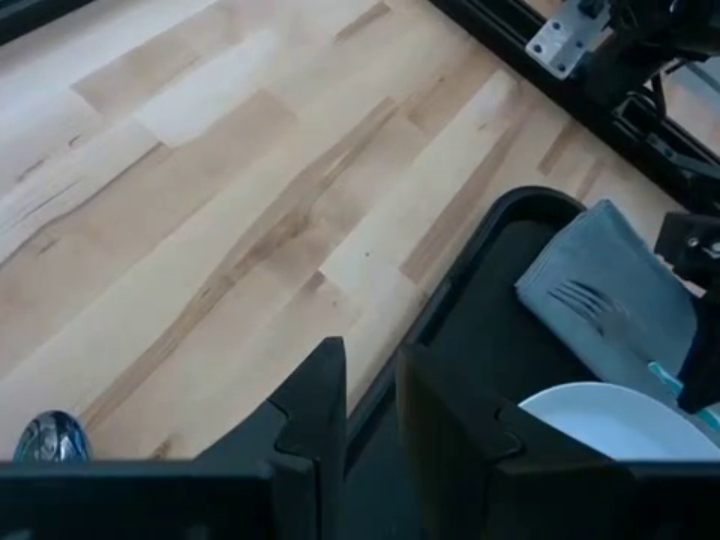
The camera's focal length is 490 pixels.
(1) Please report the distance between the lens and the spot at (225, 80). Report lengths in inches.
Solution: 14.9 inches
(2) Is it the case that the spot at (537, 144) lies farther from the camera than the spot at (560, 347)?
Solution: Yes
(3) Tell which is farther away: the spot at (600, 63) or the spot at (450, 246).
Solution: The spot at (600, 63)
(4) Tell me how far into the scene the spot at (300, 96) sits, measured from the camera. Report lengths in inches.
Solution: 15.6 inches
(5) How much distance lies between the spot at (225, 80) and the spot at (560, 347), point to point? Report lengths in inches.
Solution: 13.2 inches
(6) Work out how far the spot at (170, 491) is from the camera's viewpoint. Report lengths in inches.
Solution: 1.3 inches
(7) What distance separates the spot at (170, 491) from the spot at (537, 144)? Report lengths in inches.
Solution: 19.4 inches
